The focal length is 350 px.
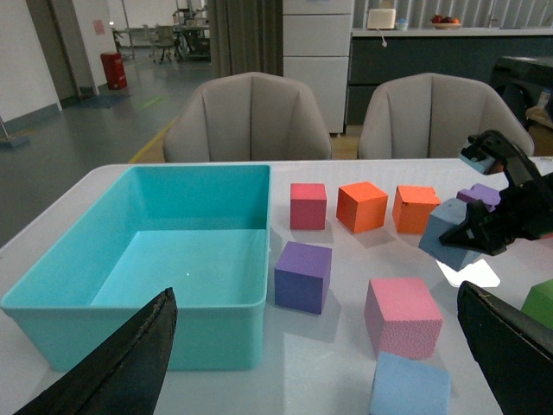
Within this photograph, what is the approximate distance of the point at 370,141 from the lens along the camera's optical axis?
966 millimetres

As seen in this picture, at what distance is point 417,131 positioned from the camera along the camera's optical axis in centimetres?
103.5

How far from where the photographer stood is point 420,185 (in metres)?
0.737

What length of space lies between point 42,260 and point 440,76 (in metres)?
1.135

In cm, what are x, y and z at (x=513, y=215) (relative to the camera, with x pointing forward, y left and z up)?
(35.8, -24.9, -0.3)

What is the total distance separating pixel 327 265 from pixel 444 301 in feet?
0.549

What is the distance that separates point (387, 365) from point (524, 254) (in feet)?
1.220

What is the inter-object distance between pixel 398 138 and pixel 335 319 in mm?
767

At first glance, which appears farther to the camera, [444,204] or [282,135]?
[282,135]

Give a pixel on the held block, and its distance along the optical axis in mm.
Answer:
[435,229], 421 mm

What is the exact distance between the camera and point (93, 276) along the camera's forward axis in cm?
44.4

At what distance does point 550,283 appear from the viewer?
1.207 feet

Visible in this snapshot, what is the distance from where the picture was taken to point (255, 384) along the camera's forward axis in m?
0.342

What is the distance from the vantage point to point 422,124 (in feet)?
3.394

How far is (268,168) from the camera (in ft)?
1.848

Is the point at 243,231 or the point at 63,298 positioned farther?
the point at 243,231

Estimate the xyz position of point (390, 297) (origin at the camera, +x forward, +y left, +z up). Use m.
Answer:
(0.358, -0.119, -0.089)

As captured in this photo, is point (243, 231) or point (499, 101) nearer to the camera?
point (243, 231)
